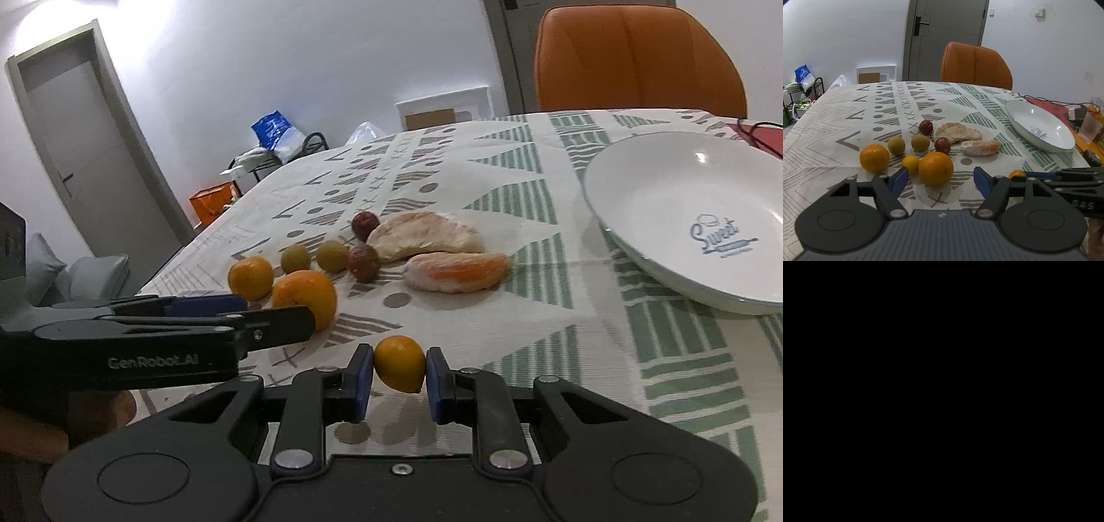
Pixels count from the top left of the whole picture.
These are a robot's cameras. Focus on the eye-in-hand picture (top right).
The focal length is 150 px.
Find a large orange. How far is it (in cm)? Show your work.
Position in the image: (935, 168)
Edges: (917, 169), (953, 169)
Size in pixels = 953 − 917 = 36 px
Physical size ≈ 4.0 cm
Depth = focal length × physical size ÷ size in pixels = 150 × 4.0 ÷ 36 = 16.7 cm
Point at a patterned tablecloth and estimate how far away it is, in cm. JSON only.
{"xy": [843, 120], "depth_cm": 24.8}
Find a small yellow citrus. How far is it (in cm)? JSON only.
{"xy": [911, 164], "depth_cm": 17.5}
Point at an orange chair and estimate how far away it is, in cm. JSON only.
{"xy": [975, 66], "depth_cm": 77.2}
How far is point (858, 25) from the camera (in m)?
1.059
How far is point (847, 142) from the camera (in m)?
0.204
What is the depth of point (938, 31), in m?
1.346
